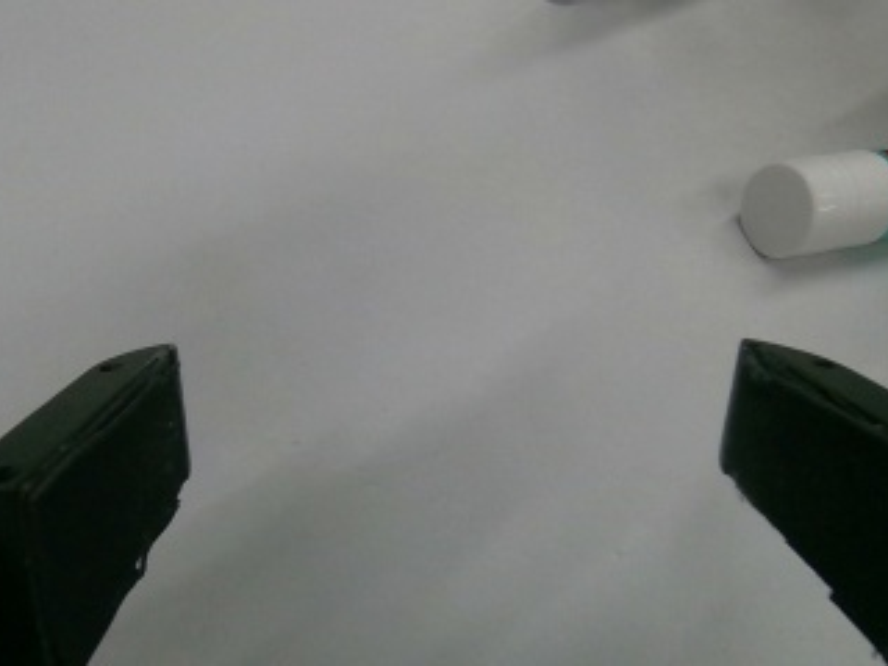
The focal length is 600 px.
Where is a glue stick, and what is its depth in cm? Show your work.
Pixel: (847, 201)
Endpoints: (856, 151), (868, 241)
Apparent span = √((868 − 856)² + (241 − 151)²) = 91 px
Actual span ≈ 2.4 cm
Depth = focal length × actual span / apparent span = 600 × 2.4 / 91 = 15.8 cm
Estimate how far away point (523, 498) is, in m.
0.132
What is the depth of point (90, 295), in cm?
15.2
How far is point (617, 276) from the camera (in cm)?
16.4
